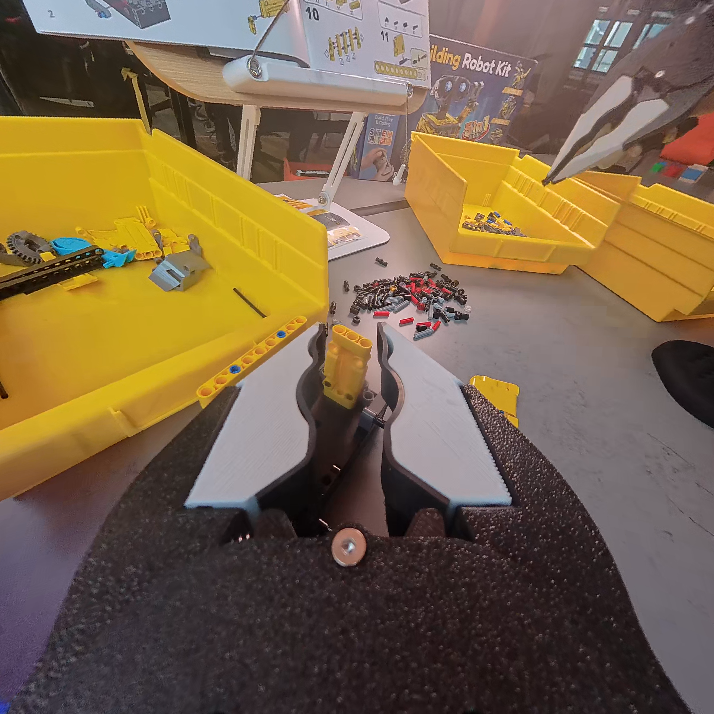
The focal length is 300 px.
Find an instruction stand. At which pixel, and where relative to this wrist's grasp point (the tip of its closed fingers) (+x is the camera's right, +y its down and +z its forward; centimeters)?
(359,235), offset (0.3, -15.6, 27.0)

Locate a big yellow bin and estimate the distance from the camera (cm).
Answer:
[239, 216], 24.7 cm

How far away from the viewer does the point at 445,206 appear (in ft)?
1.289

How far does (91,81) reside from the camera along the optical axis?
150.4 cm

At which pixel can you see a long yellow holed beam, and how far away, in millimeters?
[251, 353], 150 millimeters

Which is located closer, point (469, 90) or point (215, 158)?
point (469, 90)

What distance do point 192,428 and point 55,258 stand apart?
303 millimetres

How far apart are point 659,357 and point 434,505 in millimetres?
396

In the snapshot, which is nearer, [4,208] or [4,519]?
[4,519]

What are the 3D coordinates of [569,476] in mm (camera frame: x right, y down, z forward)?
(149, 84, 211)

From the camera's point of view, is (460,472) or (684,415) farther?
(684,415)

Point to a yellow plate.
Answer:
(494, 390)

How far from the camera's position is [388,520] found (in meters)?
0.172

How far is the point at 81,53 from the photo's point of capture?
1.427 meters

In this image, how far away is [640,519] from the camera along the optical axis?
0.642 ft

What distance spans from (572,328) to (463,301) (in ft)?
0.434

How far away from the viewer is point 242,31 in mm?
211

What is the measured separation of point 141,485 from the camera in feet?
0.216

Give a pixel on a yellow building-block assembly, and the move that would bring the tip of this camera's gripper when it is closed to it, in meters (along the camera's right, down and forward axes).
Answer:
[345, 365], offset (-0.007, 0.019, 0.018)

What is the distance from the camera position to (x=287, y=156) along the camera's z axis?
2307mm

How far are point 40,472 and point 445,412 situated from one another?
0.584ft

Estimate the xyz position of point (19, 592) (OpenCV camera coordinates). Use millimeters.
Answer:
(-145, 101, 129)

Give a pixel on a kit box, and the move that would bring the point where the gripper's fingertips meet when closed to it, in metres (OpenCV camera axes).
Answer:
(479, 89), offset (0.229, -0.488, 0.409)
